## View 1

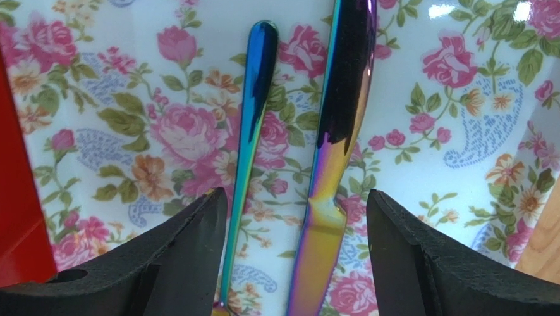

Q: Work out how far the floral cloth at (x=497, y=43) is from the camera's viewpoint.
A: The floral cloth at (x=497, y=43) sits about 0.139 metres away.
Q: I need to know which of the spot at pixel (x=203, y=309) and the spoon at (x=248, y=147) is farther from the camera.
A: Probably the spoon at (x=248, y=147).
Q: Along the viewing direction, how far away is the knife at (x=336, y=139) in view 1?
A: Somewhere near 0.159 metres.
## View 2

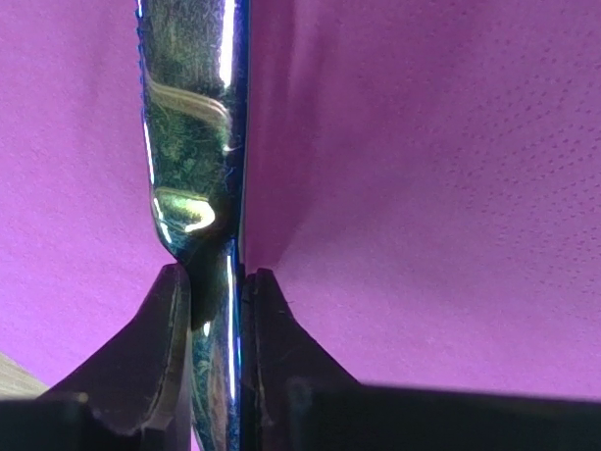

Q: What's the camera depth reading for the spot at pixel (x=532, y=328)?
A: Estimated at 0.155 metres.
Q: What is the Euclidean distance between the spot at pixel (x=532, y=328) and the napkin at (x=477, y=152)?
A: approx 0.052 metres
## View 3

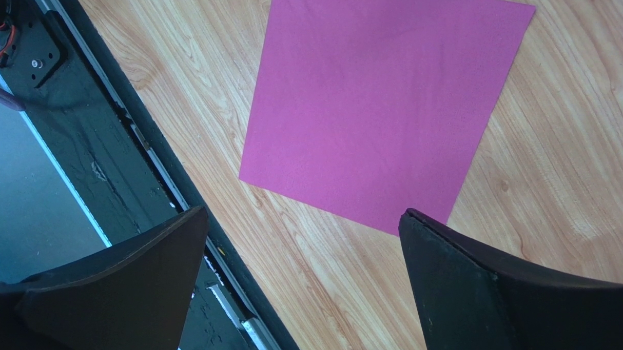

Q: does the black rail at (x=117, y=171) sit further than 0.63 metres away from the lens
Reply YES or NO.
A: NO
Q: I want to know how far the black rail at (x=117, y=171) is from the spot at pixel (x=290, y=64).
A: It's about 0.245 metres.
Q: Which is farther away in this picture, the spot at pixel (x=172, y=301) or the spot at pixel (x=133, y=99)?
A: The more distant is the spot at pixel (x=133, y=99).
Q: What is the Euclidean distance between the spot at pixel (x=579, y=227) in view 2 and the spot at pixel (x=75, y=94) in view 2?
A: Best guess: 0.106 metres.
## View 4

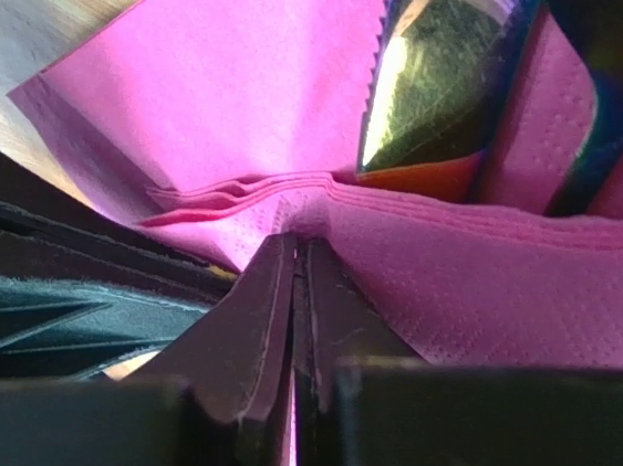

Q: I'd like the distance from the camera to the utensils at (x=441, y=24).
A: It's 0.088 metres away.
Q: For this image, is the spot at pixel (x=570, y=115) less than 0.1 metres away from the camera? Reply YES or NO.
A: YES
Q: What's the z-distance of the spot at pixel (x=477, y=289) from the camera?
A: 0.112 metres.
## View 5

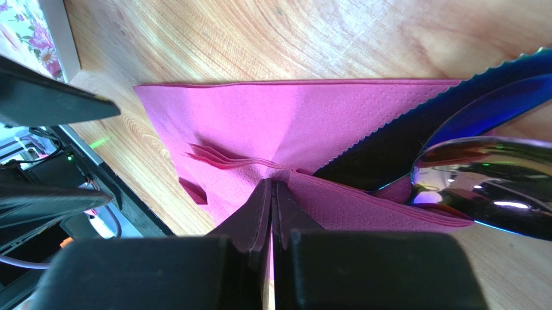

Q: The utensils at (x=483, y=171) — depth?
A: About 0.075 metres.
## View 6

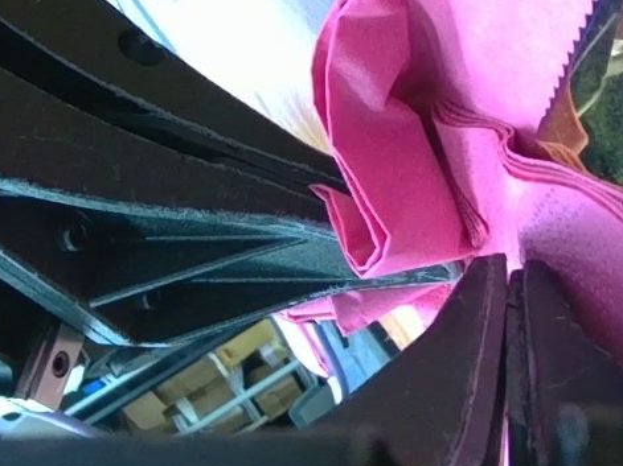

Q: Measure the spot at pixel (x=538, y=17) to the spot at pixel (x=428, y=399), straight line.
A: They're about 0.054 metres apart.
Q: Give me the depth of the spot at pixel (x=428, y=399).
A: Approximately 0.084 metres.
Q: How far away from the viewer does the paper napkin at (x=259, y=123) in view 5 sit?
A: Roughly 0.131 metres.
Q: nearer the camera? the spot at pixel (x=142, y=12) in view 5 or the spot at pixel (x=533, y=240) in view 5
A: The spot at pixel (x=533, y=240) in view 5, I think.
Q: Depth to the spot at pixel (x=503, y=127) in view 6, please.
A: The depth is 0.135 metres.
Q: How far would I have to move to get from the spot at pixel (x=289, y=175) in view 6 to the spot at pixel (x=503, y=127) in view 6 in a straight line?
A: Roughly 0.060 metres.
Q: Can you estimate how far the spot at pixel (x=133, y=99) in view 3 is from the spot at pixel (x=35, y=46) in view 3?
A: 0.133 metres or so.
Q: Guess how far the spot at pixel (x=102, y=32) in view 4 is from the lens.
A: Around 0.147 metres.
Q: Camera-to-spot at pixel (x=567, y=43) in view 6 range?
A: Roughly 0.105 metres.
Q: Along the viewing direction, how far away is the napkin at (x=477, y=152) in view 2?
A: Roughly 0.124 metres from the viewpoint.
